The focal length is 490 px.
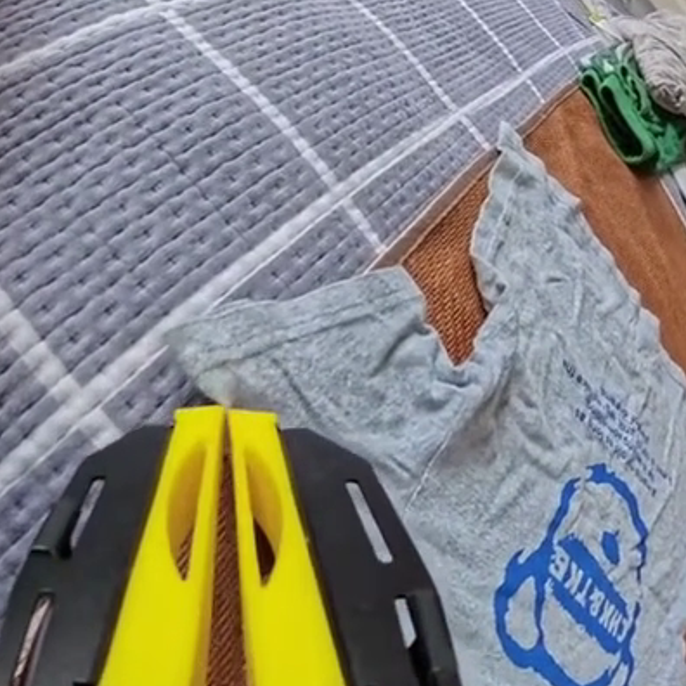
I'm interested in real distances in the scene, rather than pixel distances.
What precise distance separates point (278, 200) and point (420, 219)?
0.629 feet

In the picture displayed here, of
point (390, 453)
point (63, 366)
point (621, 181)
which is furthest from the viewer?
point (621, 181)

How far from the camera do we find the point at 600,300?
2.632ft

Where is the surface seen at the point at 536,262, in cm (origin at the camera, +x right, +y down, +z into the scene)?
(29.0, -12.4, 71.3)

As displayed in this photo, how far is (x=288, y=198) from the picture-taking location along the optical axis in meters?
0.486

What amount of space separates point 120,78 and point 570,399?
27.08 inches

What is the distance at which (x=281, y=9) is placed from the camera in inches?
23.18

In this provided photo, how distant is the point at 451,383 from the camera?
506 mm

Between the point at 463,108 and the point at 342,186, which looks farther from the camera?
the point at 463,108

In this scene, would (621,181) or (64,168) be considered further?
(621,181)

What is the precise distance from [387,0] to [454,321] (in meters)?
0.601

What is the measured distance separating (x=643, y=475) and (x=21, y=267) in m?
0.935

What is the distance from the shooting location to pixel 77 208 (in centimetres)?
36.0

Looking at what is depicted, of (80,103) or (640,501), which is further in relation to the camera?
(640,501)

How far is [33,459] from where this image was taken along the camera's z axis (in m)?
0.287

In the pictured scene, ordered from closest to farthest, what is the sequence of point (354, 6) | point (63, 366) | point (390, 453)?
point (63, 366) < point (390, 453) < point (354, 6)

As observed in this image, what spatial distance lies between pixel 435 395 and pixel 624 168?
3.215ft

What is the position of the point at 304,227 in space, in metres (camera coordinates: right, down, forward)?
(-0.036, -0.116, 0.485)

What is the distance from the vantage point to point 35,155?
35.2 cm

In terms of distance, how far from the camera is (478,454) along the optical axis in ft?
1.743

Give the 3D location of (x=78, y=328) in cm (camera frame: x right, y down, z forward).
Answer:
(-19.7, -1.6, 33.2)

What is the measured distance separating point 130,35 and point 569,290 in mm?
692

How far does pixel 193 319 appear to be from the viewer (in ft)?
1.272
